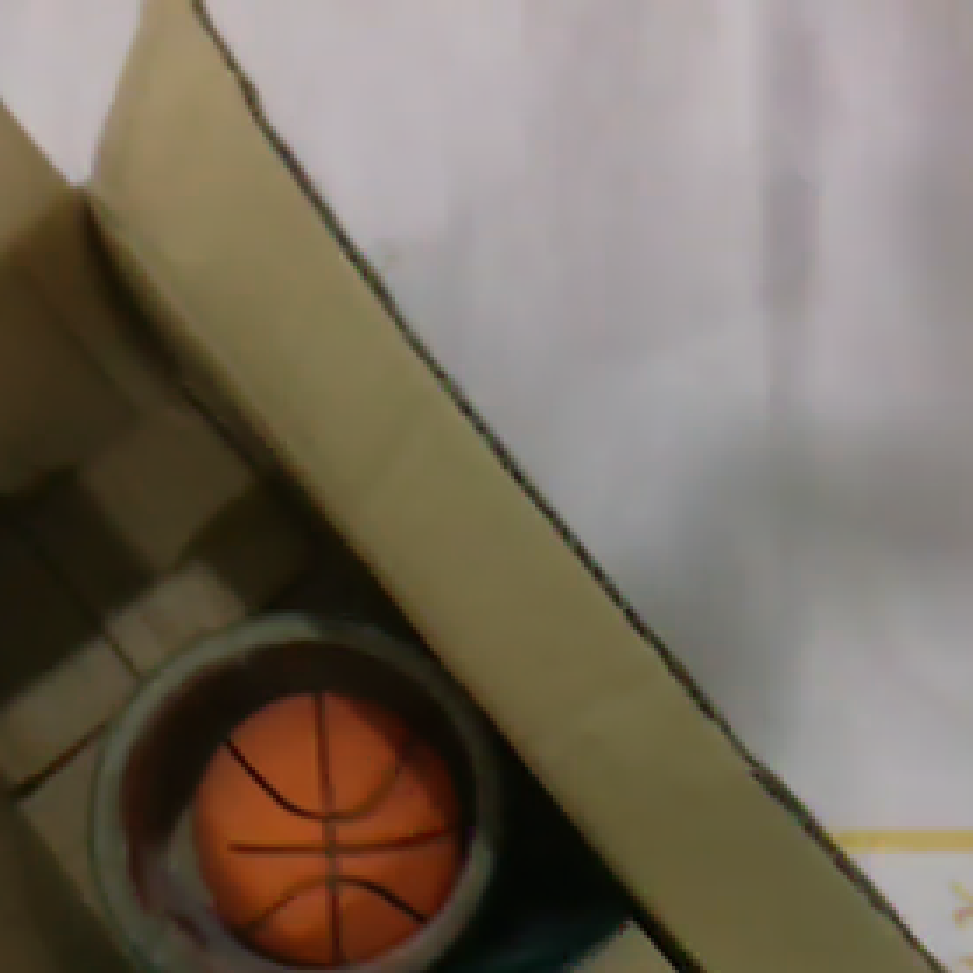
Query: I need the width of the orange ball. Round it. Spell it out.
Result: two inches
Query: distance from camera to the orange ball? Round it. Spell it out.
Result: thirteen inches
